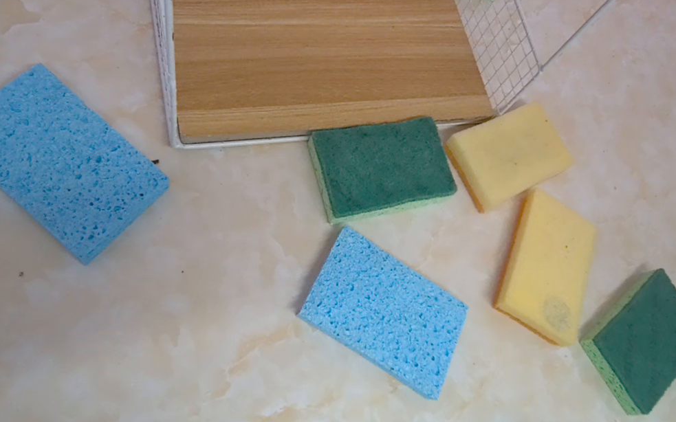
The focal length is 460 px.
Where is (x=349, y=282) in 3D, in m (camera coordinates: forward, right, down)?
(0.347, 0.009, 0.050)

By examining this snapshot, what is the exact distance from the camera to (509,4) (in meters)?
0.527

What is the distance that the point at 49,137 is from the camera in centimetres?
31.9

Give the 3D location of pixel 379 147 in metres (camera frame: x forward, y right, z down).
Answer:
(0.387, 0.035, -0.050)

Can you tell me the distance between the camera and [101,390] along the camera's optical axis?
0.954 feet

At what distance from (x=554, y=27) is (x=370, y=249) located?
36.7cm

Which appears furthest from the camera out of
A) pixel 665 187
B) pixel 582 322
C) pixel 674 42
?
pixel 674 42

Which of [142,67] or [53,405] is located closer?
[53,405]

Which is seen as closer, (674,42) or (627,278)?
(627,278)

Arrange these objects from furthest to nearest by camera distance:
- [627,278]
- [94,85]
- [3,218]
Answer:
[627,278], [94,85], [3,218]

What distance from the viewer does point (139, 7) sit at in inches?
15.31

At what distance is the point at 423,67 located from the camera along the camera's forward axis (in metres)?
0.440

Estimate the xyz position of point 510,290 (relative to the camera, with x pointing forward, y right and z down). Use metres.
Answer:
(0.380, 0.143, 0.062)

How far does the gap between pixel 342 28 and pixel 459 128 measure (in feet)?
0.463

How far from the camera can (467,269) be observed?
39.6cm

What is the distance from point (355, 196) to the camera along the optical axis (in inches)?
14.35

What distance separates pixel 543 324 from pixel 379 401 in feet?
0.494

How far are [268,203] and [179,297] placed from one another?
0.093 m

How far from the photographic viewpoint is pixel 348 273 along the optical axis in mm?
349

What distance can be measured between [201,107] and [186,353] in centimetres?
17.2

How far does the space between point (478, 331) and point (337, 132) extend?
7.62 inches

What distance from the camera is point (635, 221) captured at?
0.470m
